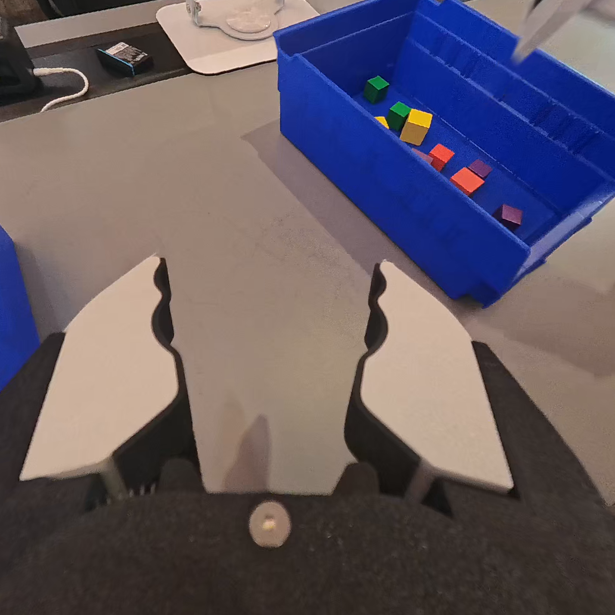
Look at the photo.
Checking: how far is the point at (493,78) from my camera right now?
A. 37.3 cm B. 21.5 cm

A

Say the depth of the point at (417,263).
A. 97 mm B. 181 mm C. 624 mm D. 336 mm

D

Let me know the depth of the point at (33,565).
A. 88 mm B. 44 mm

B

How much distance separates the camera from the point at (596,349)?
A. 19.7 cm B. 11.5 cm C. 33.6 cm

C

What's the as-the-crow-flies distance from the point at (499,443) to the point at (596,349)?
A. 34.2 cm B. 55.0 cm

A

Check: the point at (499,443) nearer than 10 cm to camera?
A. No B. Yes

B

